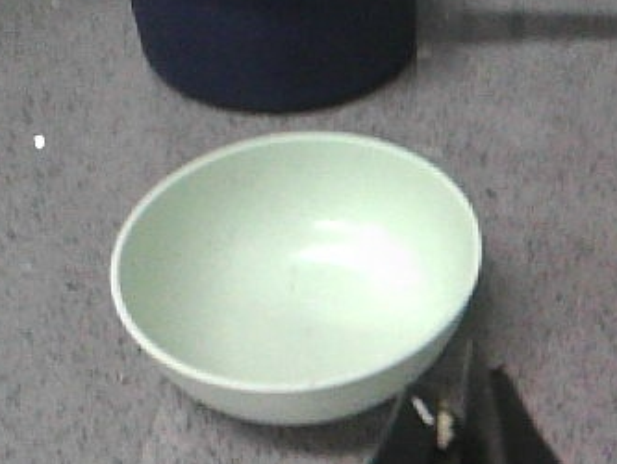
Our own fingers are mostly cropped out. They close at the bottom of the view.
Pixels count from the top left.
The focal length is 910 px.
Right now, the green bowl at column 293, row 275 is 28.9 centimetres from the gripper tips.
